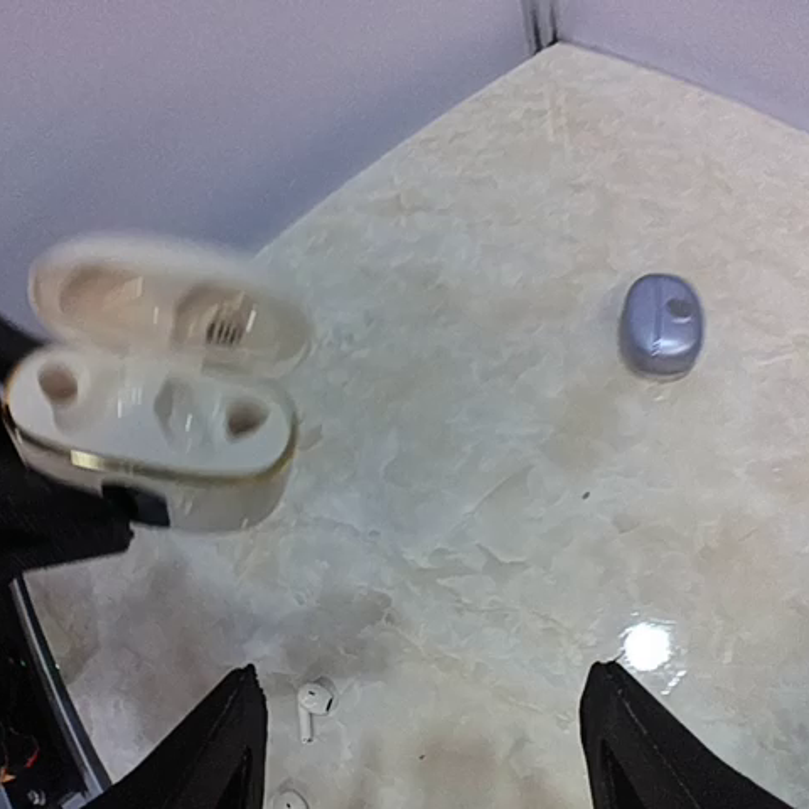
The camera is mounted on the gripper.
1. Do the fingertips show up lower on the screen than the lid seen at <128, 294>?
yes
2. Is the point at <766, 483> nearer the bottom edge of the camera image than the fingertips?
no
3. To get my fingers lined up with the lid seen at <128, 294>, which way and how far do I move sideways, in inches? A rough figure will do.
2 inches to the left
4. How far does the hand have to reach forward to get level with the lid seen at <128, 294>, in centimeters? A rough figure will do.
3 centimeters
